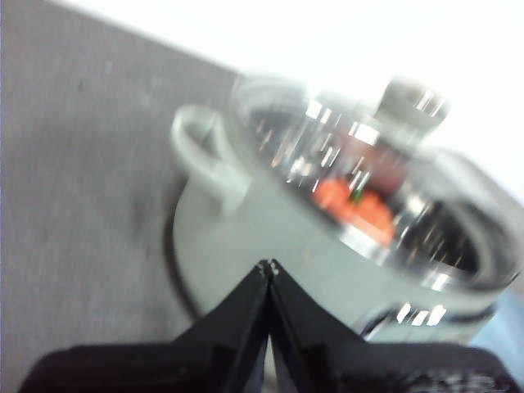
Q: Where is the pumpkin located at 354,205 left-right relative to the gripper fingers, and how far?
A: Right: 74mm
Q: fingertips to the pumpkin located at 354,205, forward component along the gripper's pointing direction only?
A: 182mm
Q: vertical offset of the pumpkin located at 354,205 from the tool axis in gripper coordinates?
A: Down: 48mm
